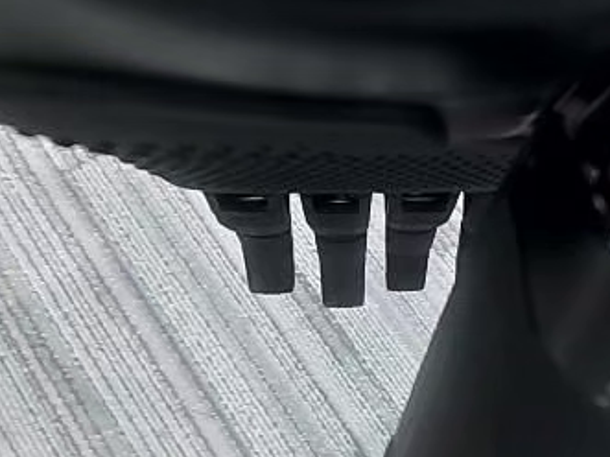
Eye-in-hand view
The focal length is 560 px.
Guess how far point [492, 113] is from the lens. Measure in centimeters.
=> 6.5
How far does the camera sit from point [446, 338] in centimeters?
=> 8.6
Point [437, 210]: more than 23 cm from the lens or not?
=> No
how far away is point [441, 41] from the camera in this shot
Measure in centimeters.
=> 5.5
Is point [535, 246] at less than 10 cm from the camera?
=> Yes
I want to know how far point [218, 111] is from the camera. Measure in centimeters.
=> 6.7
